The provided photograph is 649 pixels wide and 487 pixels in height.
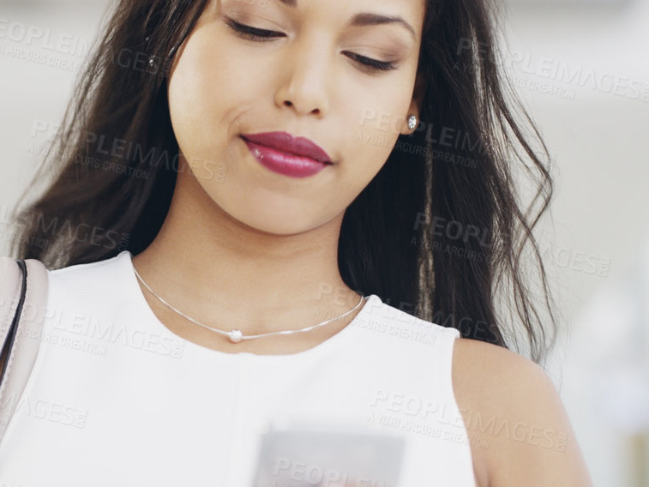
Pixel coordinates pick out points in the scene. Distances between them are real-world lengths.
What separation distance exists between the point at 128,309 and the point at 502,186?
64cm

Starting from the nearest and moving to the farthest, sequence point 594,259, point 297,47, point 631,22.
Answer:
point 297,47
point 631,22
point 594,259

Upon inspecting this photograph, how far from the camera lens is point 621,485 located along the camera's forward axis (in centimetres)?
1592

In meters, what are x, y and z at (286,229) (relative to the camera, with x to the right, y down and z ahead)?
(-0.05, -0.02, 1.74)

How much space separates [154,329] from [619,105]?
7415 millimetres

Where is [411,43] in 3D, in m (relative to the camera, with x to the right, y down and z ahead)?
(0.11, -0.26, 1.75)

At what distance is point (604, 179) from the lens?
1012 centimetres

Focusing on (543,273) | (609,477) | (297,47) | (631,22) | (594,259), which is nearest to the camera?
(297,47)

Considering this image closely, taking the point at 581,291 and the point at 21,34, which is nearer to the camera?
the point at 21,34

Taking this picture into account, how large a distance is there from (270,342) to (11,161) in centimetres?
759

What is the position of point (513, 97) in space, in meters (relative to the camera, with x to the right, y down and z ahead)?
(0.30, -0.24, 2.19)

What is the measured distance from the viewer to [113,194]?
194cm

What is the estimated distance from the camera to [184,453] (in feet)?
5.32

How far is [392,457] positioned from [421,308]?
0.75 m

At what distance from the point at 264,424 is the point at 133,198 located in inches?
19.7

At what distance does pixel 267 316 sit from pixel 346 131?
29 centimetres

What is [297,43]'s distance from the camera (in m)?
1.67

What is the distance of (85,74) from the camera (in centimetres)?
203

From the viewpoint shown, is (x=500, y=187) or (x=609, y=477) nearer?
(x=500, y=187)

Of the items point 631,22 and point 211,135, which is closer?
point 211,135

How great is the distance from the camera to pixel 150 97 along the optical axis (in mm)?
1863

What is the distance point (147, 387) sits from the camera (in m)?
1.66

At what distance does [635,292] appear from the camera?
13.8 m
